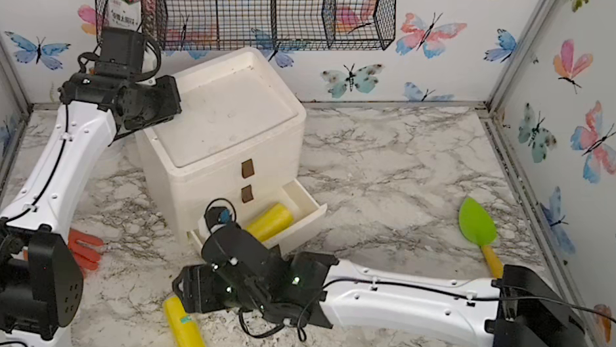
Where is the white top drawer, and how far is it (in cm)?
(246, 165), 85.5 cm
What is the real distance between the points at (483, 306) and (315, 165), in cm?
66.4
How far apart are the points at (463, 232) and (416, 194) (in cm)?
12.0
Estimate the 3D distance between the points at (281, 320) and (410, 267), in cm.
47.5
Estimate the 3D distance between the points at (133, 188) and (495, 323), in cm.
78.2
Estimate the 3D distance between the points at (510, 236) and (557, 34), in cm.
44.2
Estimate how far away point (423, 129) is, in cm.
118.6
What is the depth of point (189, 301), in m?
0.707
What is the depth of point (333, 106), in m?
1.258
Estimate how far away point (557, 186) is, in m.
1.045
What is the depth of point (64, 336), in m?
0.554
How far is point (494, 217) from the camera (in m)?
1.025
